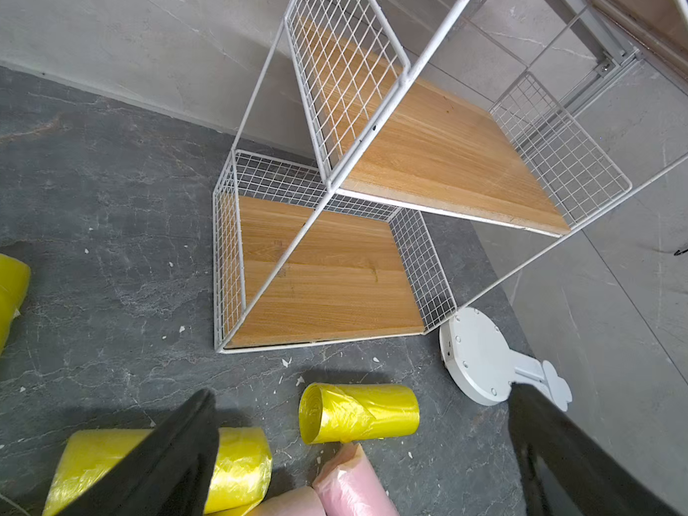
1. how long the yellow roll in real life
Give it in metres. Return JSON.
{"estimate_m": 0.13}
